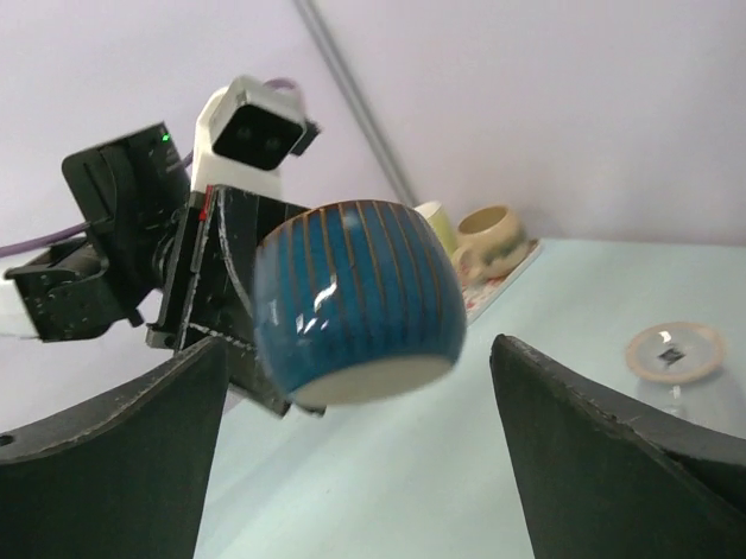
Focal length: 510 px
Question: Teleop here, how wide is the dark blue mug at (359, 309) so I can set the jaws in centimetres?
Answer: 7.5 centimeters

Question: Say the depth of the dark blue mug at (359, 309). [centimetres]
Answer: 16.7 centimeters

